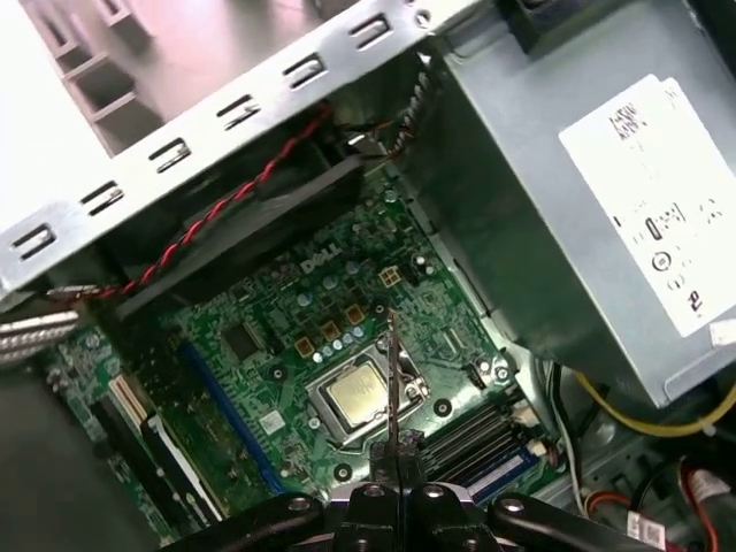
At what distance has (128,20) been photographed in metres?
0.265

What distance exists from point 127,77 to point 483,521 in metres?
0.290

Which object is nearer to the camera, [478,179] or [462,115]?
[462,115]

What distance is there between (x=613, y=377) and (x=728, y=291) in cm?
4.7

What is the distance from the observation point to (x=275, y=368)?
11.19 inches

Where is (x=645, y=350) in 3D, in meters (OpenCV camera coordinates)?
(0.091, 0.022, 0.147)

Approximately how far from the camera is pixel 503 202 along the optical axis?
0.168m

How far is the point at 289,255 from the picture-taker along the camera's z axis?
28.3 cm

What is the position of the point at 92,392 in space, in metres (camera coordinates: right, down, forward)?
(-0.170, 0.069, 0.280)

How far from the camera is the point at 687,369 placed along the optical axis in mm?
148

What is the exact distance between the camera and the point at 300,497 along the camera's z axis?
0.109m

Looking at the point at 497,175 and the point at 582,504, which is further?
the point at 582,504

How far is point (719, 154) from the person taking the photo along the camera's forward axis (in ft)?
0.479

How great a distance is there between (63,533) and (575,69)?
0.301 meters

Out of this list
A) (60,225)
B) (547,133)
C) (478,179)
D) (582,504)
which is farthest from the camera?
(582,504)

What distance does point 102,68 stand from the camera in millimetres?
250

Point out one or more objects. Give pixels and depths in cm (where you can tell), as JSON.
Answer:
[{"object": "metal power supply", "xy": [575, 194], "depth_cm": 14.5}, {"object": "ram", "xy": [391, 380]}]

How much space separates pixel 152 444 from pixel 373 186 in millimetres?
186
